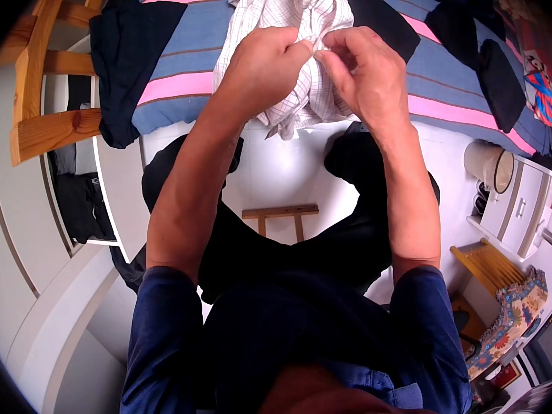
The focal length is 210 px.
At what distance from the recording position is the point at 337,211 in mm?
828

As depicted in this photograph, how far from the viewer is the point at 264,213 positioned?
84.0 cm

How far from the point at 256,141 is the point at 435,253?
677 millimetres

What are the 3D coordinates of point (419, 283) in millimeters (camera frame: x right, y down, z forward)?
(199, 109, 233)

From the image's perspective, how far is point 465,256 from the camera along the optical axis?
0.883 metres

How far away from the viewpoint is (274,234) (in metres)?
1.044

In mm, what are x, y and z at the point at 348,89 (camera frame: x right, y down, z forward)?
(74, -122, 187)

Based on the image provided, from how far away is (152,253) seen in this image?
0.238 meters

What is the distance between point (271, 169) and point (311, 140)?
0.191 meters

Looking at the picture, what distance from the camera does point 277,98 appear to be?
17.9 cm

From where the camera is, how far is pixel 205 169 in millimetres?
201

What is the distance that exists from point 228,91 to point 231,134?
4.1 centimetres

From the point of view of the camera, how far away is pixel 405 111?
0.180 meters

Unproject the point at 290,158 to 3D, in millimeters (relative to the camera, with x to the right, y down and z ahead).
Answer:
(56, -185, 797)

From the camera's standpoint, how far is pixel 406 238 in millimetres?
265

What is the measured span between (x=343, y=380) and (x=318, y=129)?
0.774 metres

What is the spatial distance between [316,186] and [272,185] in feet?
0.574
